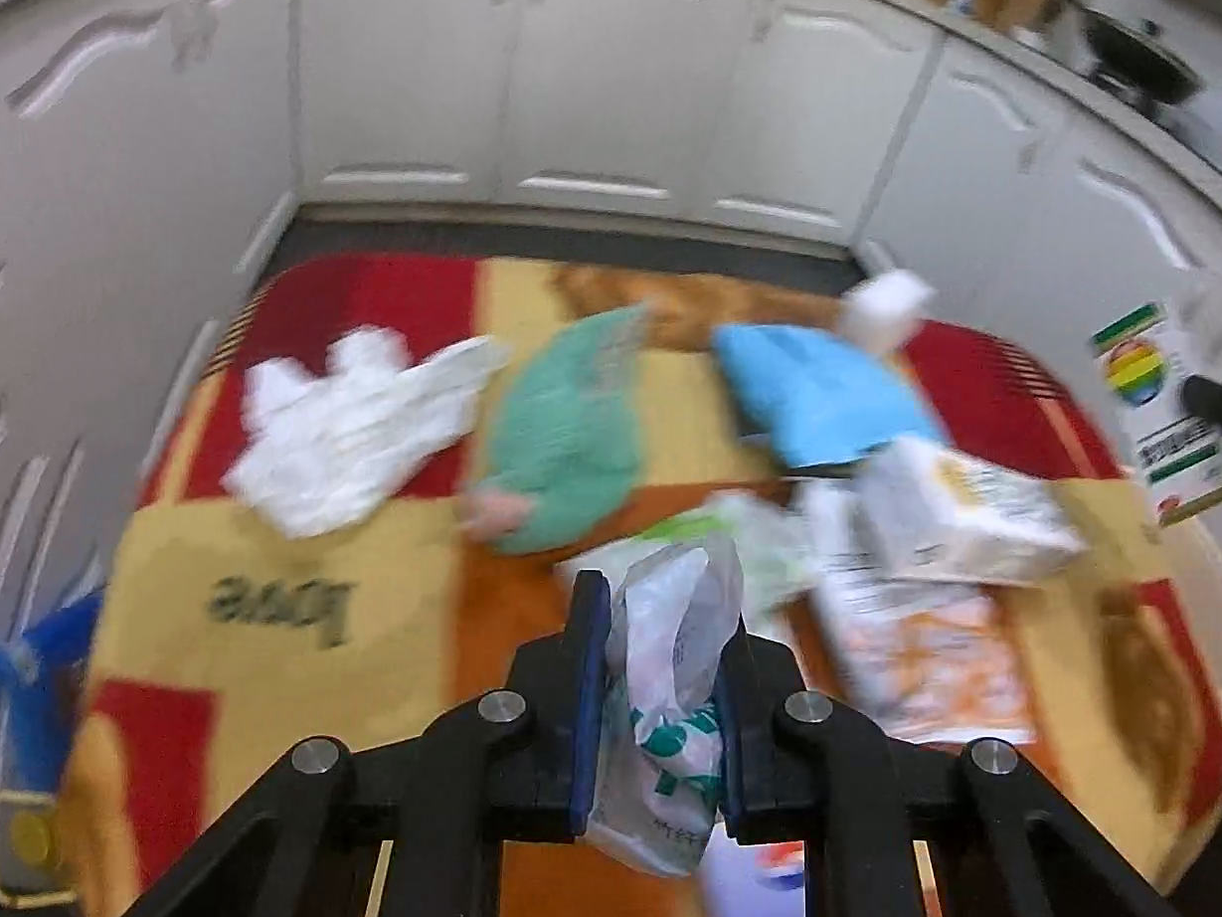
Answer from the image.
Going by the photo, to move the white tissue to where the blue packet is, would you go right or left? Right.
If you use the white tissue as a reference, is the green cloth at [571, 433] on the left or the right in the photo? Right.
Does the green cloth at [571, 433] measure wider than 3 in? No.
Pick the green cloth at [571, 433] as your reference: is the flat box at [919, 662] to the left or to the right in the frame? Right.
For moving the flat box at [919, 662] to the green cloth at [571, 433], state the direction in the image: up or down. Up.
Down or up in the picture: which way must the flat box at [919, 662] go to end up at the white tissue? Up.
Relative to where the flat box at [919, 662] is in the frame, is the blue packet up or down? Up.
